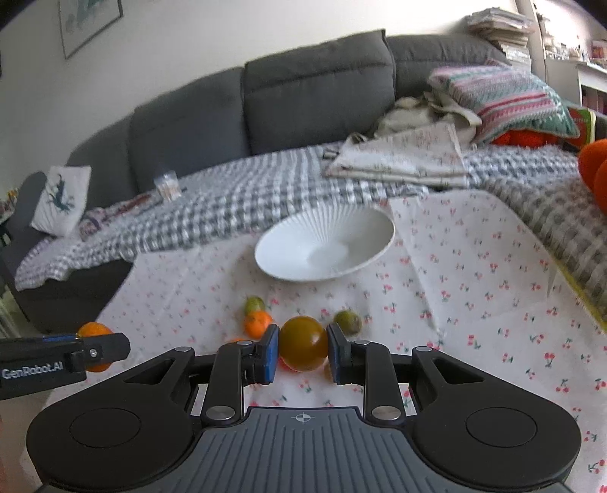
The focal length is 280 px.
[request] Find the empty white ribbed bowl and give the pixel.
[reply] column 379, row 228
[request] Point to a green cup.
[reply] no green cup in view
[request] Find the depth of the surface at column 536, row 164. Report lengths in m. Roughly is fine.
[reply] 0.47 m
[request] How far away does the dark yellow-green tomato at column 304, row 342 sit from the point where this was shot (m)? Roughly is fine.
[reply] 0.13 m
